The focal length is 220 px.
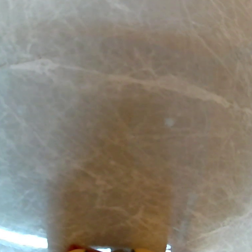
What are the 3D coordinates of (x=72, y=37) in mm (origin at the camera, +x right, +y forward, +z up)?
(-20, 79, 34)

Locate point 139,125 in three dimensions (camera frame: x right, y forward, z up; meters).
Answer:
(0.005, 0.085, 0.000)

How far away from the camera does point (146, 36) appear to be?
0.269ft

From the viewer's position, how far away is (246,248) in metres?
0.100

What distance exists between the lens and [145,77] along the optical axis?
84 millimetres

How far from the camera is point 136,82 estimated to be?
3.29 inches

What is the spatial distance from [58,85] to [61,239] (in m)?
0.067

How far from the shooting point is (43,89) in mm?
80

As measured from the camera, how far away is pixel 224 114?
0.089 meters

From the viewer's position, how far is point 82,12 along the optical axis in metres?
0.078

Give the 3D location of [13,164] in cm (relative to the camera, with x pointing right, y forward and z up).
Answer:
(-4.6, 8.2, -1.5)

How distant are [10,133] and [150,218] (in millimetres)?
69

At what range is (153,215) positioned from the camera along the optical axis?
9.0cm

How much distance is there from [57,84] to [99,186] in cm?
4.3

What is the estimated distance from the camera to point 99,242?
0.089 m

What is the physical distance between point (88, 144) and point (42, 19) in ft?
0.178

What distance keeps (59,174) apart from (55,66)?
4.2 centimetres
